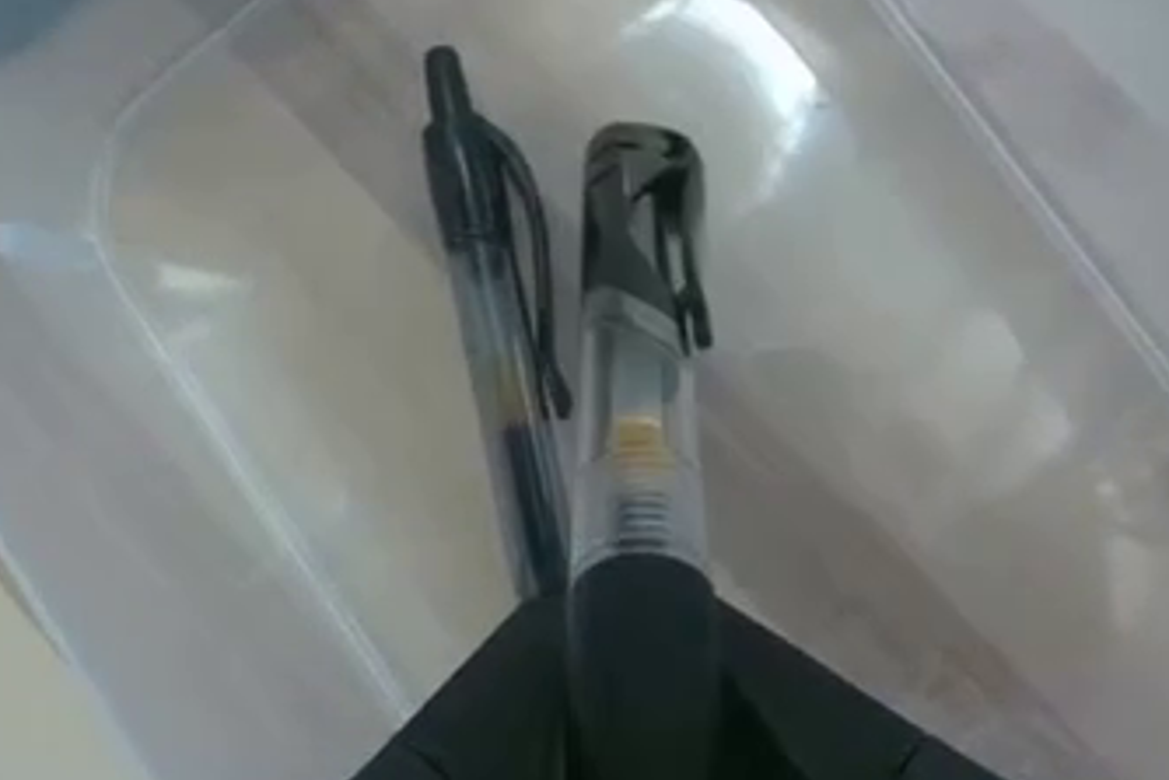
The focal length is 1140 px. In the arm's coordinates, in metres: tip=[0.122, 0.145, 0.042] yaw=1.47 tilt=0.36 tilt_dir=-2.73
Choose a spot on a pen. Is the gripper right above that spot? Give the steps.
Pen: pixel (505, 330)
Where the gripper would land: (621, 629)
Offset right in the image ≈ -0.022 m
Offset up in the image ≈ 0.031 m
Image right, in the arm's axes = (cos(yaw), sin(yaw)) = (cos(1.47), sin(1.47)) = (0.101, 0.995)
Image up, in the arm's axes = (-sin(yaw), cos(yaw)) = (-0.995, 0.101)
Move = offset right × image right + offset up × image up = -0.022 × (0.101, 0.995) + 0.031 × (-0.995, 0.101) = (-0.033, -0.019) m
Target = tip + move = (0.122, 0.145) + (-0.033, -0.019) = (0.089, 0.126) m
Distance to move = √((-0.033)² + (-0.019)²) = 0.038 m
Lined up (within 0.02 m)? 0.038 ≥ 0.02, so no
